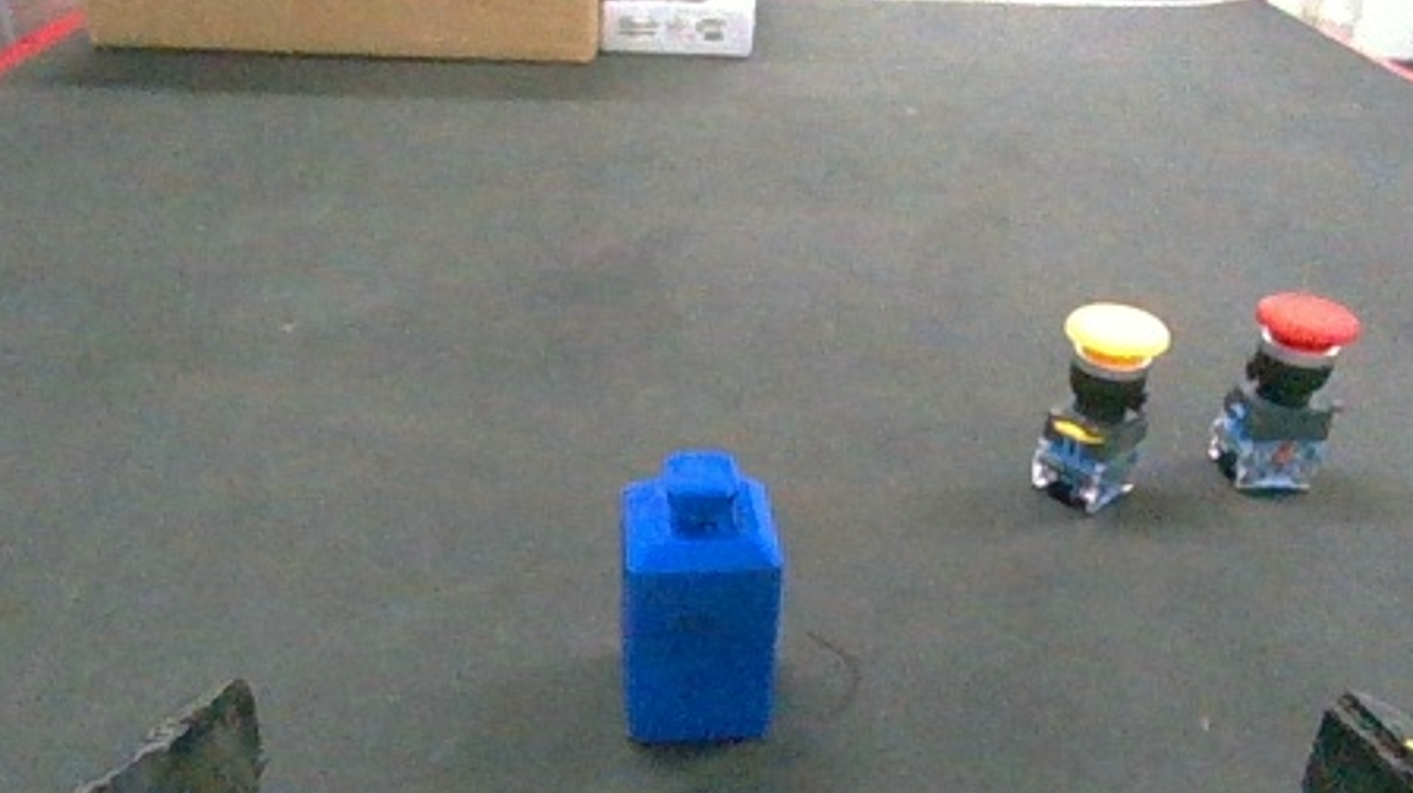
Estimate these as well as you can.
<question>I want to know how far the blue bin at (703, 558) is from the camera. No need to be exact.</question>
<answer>Around 37 cm.</answer>
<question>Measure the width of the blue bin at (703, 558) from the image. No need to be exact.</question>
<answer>Around 5 cm.</answer>
